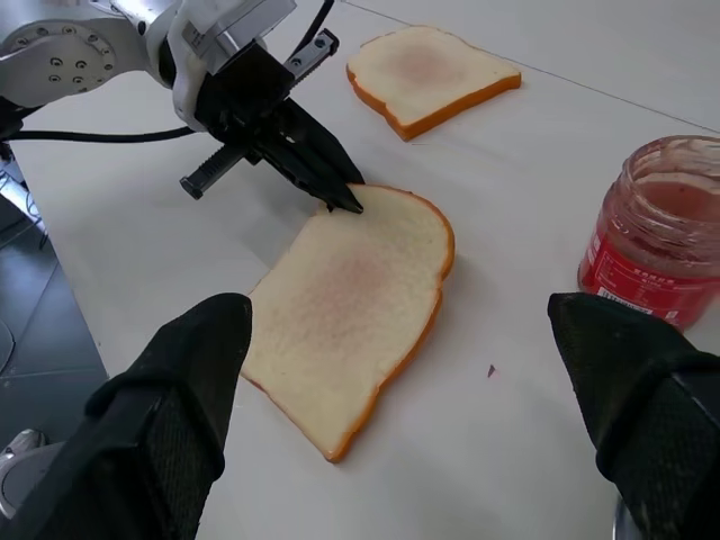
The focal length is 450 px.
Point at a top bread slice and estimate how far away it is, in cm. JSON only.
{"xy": [345, 306], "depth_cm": 24.4}
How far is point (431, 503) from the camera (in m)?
0.191
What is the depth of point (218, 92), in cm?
24.3
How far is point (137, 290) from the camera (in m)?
0.313
